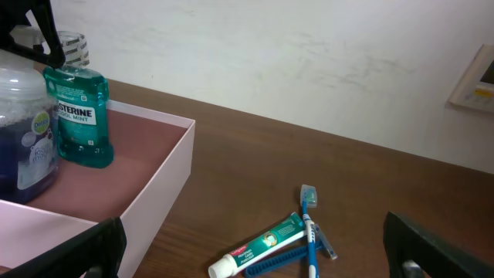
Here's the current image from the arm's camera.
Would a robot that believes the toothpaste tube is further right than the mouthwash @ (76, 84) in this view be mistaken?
no
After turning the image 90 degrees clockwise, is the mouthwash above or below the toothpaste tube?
above
